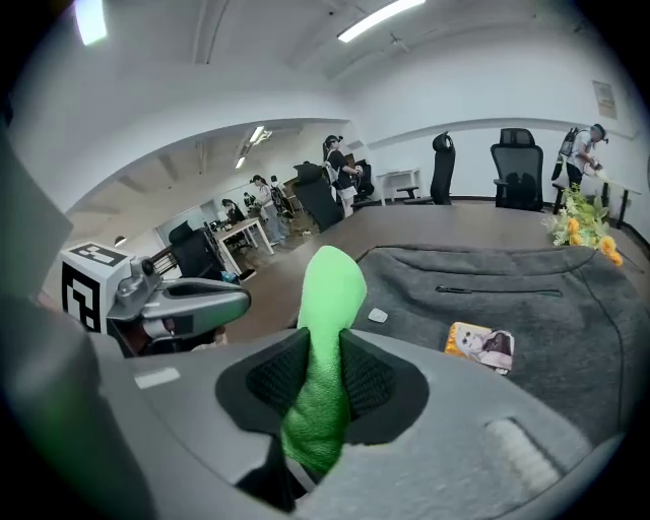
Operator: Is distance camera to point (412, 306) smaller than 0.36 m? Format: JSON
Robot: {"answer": true}
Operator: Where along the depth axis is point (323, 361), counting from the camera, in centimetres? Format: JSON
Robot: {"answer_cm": 8.7}
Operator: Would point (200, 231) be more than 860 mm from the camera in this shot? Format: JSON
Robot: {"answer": true}
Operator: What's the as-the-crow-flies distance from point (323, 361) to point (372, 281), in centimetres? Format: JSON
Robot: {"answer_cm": 16.7}
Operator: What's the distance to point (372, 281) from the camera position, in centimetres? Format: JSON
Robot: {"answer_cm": 23.5}
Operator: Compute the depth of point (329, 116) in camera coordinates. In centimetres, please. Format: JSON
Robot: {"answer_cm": 233.7}
